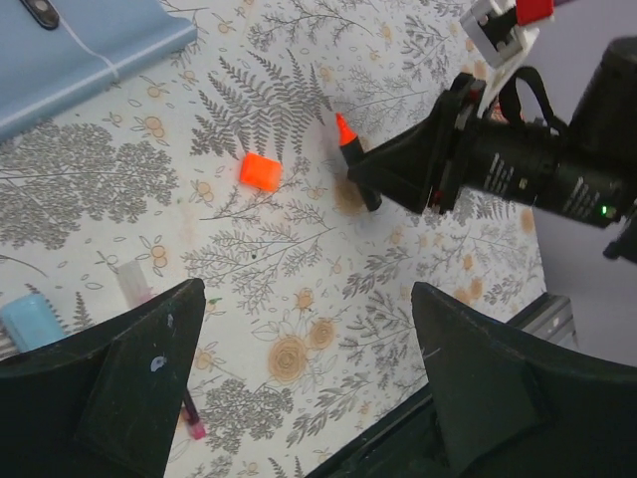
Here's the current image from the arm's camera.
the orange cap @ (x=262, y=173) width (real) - 34 mm
